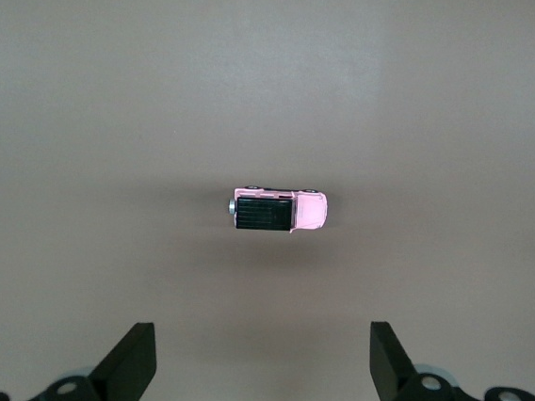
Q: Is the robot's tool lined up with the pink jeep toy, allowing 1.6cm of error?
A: no
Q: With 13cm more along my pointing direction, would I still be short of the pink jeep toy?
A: yes
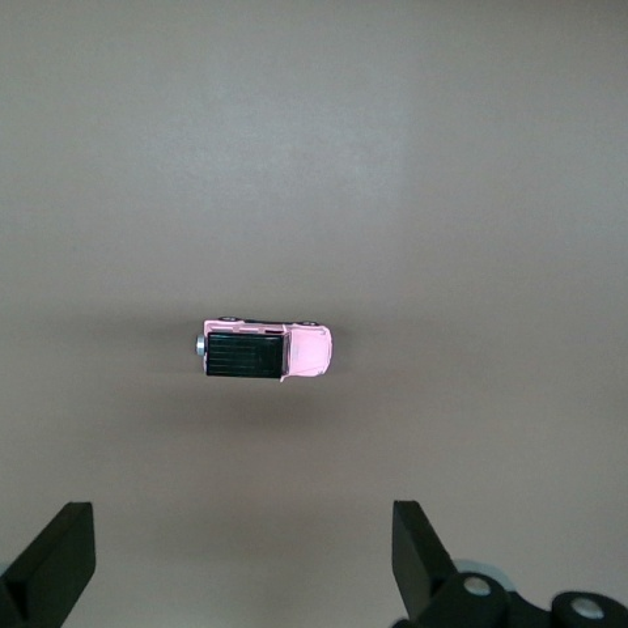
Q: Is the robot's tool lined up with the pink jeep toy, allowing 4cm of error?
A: yes
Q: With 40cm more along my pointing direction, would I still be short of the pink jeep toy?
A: no
